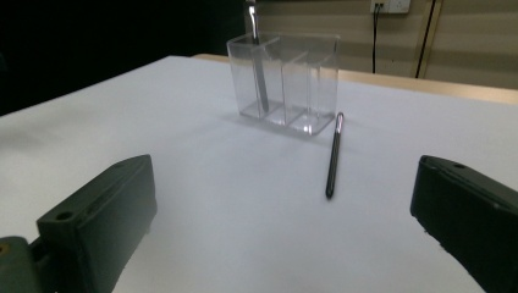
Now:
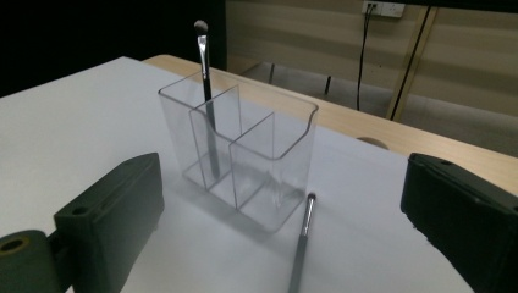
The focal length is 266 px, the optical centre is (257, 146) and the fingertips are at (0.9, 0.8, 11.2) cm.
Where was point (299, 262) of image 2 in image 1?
[336, 146]
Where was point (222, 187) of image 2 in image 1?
[274, 116]
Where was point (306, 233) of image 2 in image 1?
[339, 132]
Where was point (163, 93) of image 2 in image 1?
[230, 43]
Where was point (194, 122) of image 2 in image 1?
[255, 59]
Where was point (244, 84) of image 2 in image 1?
[284, 36]
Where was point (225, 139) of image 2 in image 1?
[274, 75]
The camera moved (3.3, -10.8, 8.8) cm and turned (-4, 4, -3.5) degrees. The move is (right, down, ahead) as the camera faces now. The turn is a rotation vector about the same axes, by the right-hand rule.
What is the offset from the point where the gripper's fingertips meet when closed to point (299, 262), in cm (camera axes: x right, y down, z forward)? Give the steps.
In image 1: (336, 146)
Lens distortion: small
Corrected for the turn = (336, 146) rotated by (4, -4, 3.5) degrees = (317, 132)
Shift in y = 132 − 262 = -130 px
Pixels from centre = 132 − 146 = -14 px
Depth = (focal length × move down − pixels from centre × move ahead) ÷ shift = (266 × (-10.8) − (-14) × 8.8) ÷ (-130) = (-2872.8 − (-123.2)) ÷ (-130) = -2749.6 ÷ (-130) = 21.2 cm
Right of the camera = (x − centre x) × depth ÷ focal length = (299 − 257) × 21.2 ÷ 266 = 3.3 cm
Down from the camera = (y − centre y) × depth ÷ focal length = (262 − 146) × 21.2 ÷ 266 = 9.2 cm
From the fingertips = (right, down, depth) − fingertips = (3.3, 9.2, 21.2) − (0.9, 0.8, 11.2) = (2.4, 8.4, 10.0) cm
Would the fingertips close on that exact spot? no
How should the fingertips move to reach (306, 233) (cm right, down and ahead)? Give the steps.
In image 1: (339, 132)
Lens distortion: small
Corrected for the turn = (339, 132) rotated by (4, -4, 3.5) degrees = (321, 118)
Shift in y = 118 − 233 = -115 px
Pixels from centre = 118 − 146 = -28 px
Depth = (focal length × move down − pixels from centre × move ahead) ÷ shift = (266 × (-10.8) − (-28) × 8.8) ÷ (-115) = (-2872.8 − (-246.4)) ÷ (-115) = -2626.4 ÷ (-115) = 22.8 cm
Right of the camera = (x − centre x) × depth ÷ focal length = (306 − 257) × 22.8 ÷ 266 = 4.2 cm
Down from the camera = (y − centre y) × depth ÷ focal length = (233 − 146) × 22.8 ÷ 266 = 7.5 cm
From the fingertips = (right, down, depth) − fingertips = (4.2, 7.5, 22.8) − (0.9, 0.8, 11.2) = (3.3, 6.7, 11.6) cm
Would the fingertips close on that exact spot? no
